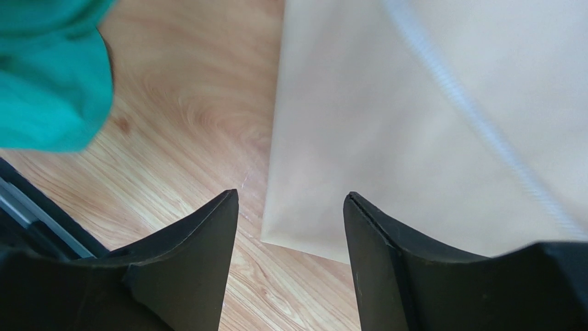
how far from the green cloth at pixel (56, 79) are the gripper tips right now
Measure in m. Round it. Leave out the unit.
0.21

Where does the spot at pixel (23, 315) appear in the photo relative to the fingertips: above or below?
below

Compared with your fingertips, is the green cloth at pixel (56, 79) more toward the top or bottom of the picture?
top

